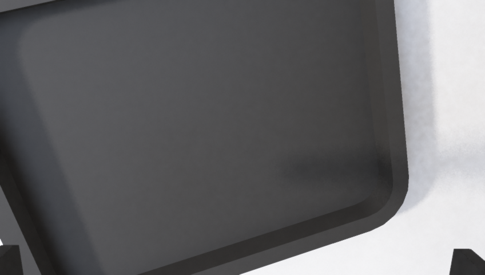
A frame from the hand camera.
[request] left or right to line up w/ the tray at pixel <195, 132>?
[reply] left
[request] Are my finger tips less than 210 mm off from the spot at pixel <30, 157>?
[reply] yes
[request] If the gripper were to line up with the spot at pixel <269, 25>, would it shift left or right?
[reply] right
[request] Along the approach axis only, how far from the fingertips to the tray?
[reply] 61 mm
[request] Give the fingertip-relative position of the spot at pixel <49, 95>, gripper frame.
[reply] left by 63 mm, up by 31 mm and forward by 50 mm
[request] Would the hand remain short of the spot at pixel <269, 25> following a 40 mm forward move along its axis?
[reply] yes
